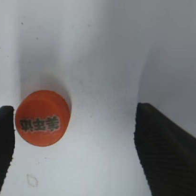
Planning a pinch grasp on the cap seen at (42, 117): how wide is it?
Around 0.028 metres.
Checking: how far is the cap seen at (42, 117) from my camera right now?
Around 0.122 metres.
